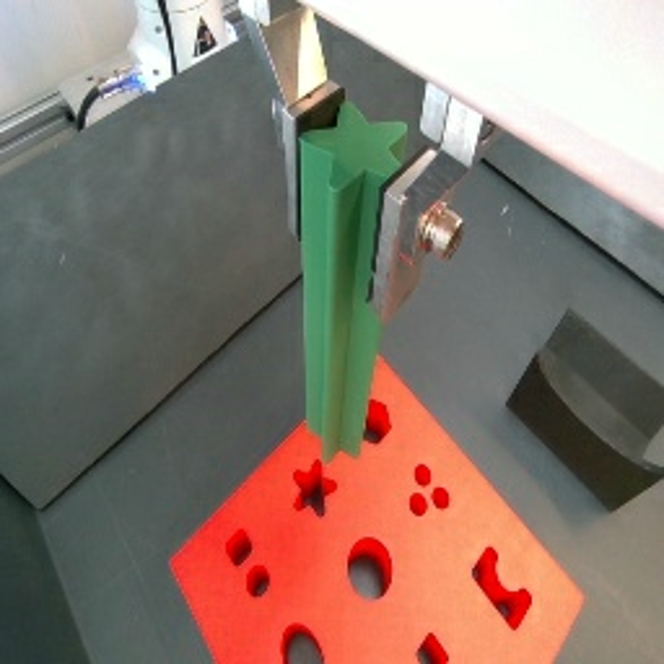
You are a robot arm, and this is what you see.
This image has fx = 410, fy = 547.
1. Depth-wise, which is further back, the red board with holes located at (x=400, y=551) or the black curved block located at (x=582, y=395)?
black curved block
